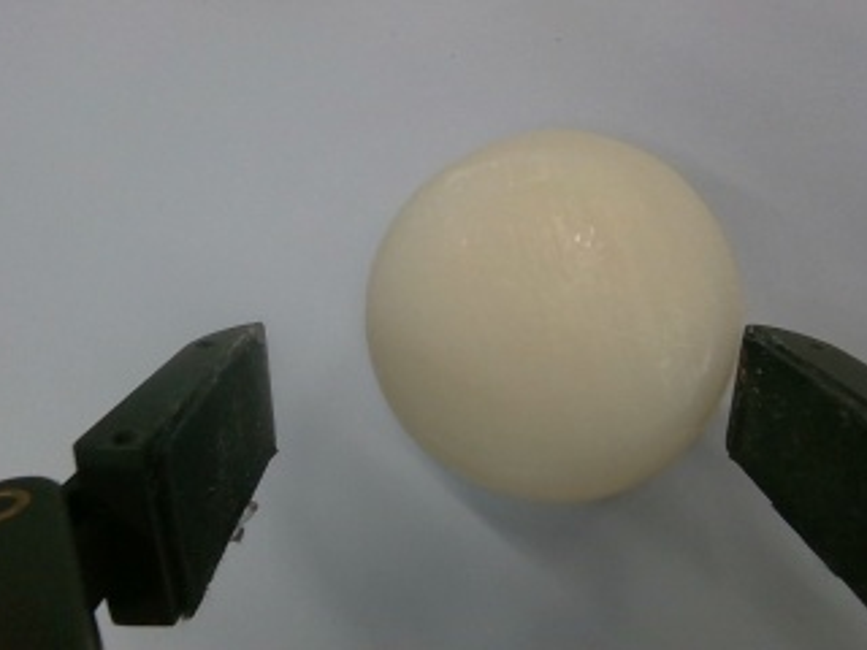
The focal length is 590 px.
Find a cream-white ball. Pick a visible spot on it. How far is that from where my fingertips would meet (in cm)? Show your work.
Where the fingertips would meet: at (500, 358), depth ≈ 11.2 cm
Cream-white ball: at (556, 301), depth ≈ 9.3 cm
Forward = object depth - fingertip depth = 9.3 - 11.2 = -1.9 cm
Right of the fingertips ≈ 0.7 cm
Down from the fingertips ≈ -1.0 cm
Total distance = √(forward² + right² + down²) = √((-1.9)² + 0.7² + (-1.0)²) = 2.3 cm
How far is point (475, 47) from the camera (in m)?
0.147
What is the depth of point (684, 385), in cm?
9.3
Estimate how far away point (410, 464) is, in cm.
13.2
